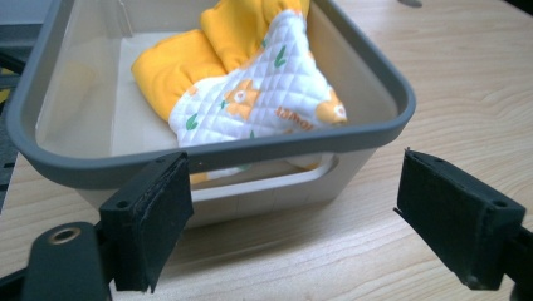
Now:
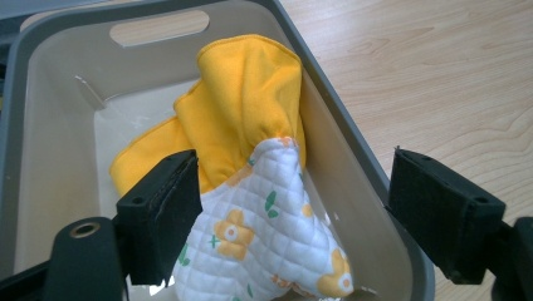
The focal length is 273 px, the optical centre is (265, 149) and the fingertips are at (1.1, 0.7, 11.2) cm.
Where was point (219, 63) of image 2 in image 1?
out of view
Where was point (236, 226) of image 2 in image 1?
[246, 90]
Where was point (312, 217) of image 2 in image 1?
[314, 61]
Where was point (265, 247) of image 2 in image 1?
[272, 91]
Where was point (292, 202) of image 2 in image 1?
[299, 47]
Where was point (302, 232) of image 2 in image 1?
[305, 67]
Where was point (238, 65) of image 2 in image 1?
out of view
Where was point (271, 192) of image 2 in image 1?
[281, 49]
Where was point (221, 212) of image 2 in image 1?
[232, 85]
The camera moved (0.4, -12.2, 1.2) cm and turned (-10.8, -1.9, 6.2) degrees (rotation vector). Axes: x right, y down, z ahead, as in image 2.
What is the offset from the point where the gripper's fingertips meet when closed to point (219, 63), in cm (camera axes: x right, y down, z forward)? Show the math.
Same point in image 1: out of view, so can't triangulate
Depth ≈ 16.9 cm
Right of the camera = (x - centre x) * depth / focal length = (219 - 265) * 16.9 / 273 = -2.8 cm
Down from the camera = (y - centre y) * depth / focal length = (63 - 149) * 16.9 / 273 = -5.3 cm
Offset = (right, down, depth) - fingertips = (-2.8, -5.3, 16.9) - (1.1, 0.7, 11.2) = (-3.9, -6.0, 5.7) cm
Is that point where the fingertips would close? no
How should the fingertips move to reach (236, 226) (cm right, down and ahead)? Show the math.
Same point in image 1: (246, 90)
Lens distortion: small
With the camera's turn undone = (246, 90) rotated by (10.8, 1.9, -6.2) degrees = (245, 36)
Parallax in y = 36 - 226 = -190 px
Pixels from centre = 36 - 149 = -113 px
Depth = (focal length * move down - pixels from centre * move ahead) / parallax = (273 * (-12.2) - (-113) * 1.2) / (-190) = (-3330.6 - (-135.6)) / (-190) = -3195 / (-190) = 16.8 cm
Right of the camera = (x - centre x) * depth / focal length = (236 - 265) * 16.8 / 273 = -1.8 cm
Down from the camera = (y - centre y) * depth / focal length = (226 - 149) * 16.8 / 273 = 4.7 cm
Offset = (right, down, depth) - fingertips = (-1.8, 4.7, 16.8) - (1.1, 0.7, 11.2) = (-2.9, 4.0, 5.6) cm
Is that point where the fingertips would close? no
